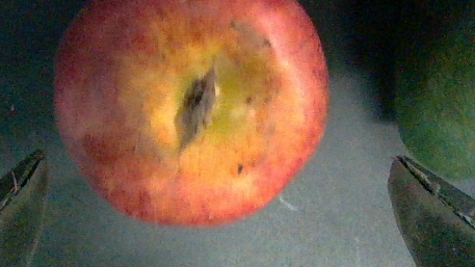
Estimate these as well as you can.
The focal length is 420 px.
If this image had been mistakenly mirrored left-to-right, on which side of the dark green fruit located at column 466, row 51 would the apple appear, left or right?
right
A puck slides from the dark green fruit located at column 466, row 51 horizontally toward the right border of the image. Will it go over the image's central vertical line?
no
